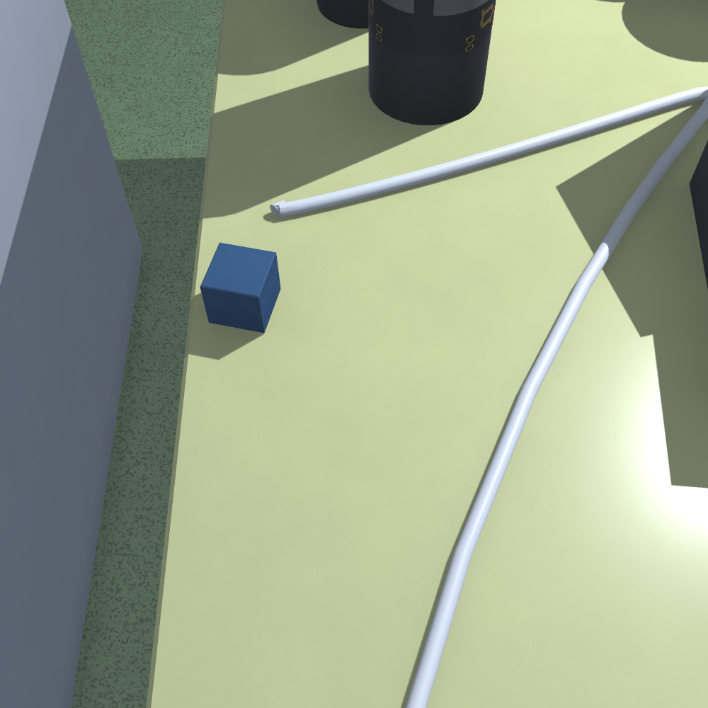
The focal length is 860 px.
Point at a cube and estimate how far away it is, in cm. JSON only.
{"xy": [241, 287], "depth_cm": 34.0}
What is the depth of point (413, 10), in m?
0.38
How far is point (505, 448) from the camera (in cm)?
31.8
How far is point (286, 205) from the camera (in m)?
0.39
